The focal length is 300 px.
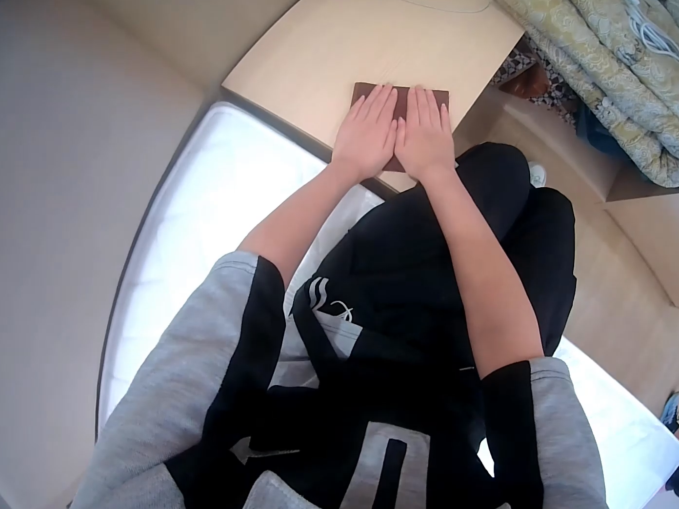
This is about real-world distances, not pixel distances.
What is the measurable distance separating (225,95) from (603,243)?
1322 mm

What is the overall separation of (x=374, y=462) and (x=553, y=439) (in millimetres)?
134

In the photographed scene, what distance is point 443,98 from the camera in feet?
1.343

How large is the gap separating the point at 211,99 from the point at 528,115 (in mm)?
955

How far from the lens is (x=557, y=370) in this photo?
0.586 ft

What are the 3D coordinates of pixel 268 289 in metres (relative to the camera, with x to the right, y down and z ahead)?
(-0.058, 0.028, 0.239)

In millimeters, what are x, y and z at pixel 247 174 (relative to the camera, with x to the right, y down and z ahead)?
(-154, -133, 470)

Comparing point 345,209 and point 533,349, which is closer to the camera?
point 533,349

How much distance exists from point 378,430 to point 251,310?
0.450 ft

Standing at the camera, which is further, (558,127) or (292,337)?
(558,127)

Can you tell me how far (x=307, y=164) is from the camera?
1.519 feet

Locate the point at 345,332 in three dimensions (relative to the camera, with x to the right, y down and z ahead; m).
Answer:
(0.007, 0.094, 0.352)

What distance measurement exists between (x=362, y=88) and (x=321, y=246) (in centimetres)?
26.4

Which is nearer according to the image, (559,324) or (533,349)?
(533,349)

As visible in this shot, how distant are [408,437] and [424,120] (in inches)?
16.10

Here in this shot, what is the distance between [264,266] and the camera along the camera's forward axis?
246 mm

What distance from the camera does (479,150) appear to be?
402 mm

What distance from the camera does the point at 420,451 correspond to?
193mm

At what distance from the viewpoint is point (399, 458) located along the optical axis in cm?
19.2

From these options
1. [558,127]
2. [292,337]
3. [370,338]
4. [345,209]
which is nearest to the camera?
[370,338]

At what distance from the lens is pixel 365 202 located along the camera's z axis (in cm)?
45.3

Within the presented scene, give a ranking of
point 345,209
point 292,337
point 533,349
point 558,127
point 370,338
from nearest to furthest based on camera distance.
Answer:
1. point 533,349
2. point 370,338
3. point 292,337
4. point 345,209
5. point 558,127

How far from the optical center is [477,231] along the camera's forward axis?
0.910ft
